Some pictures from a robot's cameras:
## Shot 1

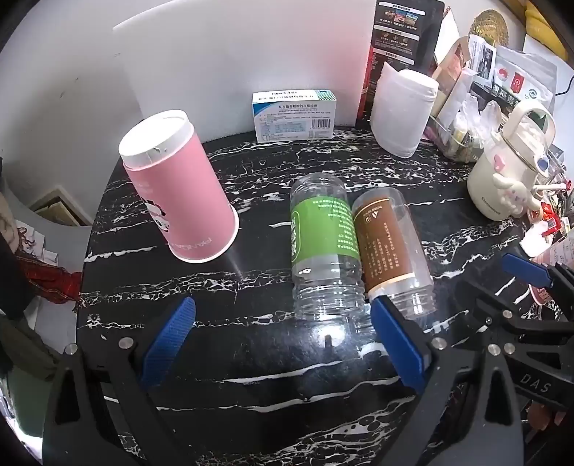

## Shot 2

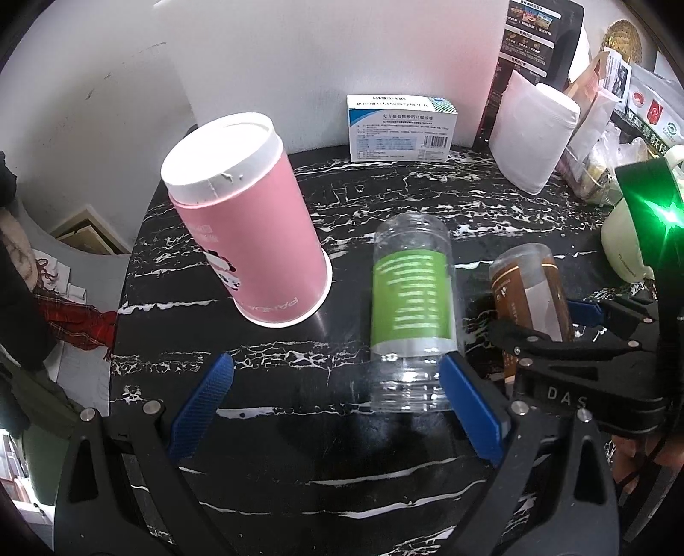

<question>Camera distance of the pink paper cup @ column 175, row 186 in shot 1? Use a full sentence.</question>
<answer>The z-distance from the camera to the pink paper cup @ column 175, row 186 in shot 1 is 14.9cm.</answer>
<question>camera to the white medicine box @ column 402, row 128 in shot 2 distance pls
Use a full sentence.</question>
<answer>The range from the camera to the white medicine box @ column 402, row 128 in shot 2 is 25.0cm.</answer>
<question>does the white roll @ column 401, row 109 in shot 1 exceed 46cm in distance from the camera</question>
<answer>No.</answer>
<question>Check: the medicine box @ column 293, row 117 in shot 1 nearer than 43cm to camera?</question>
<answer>Yes.</answer>
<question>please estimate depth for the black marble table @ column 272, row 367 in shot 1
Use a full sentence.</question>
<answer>From where the picture was taken, the black marble table @ column 272, row 367 in shot 1 is about 17.2cm away.</answer>
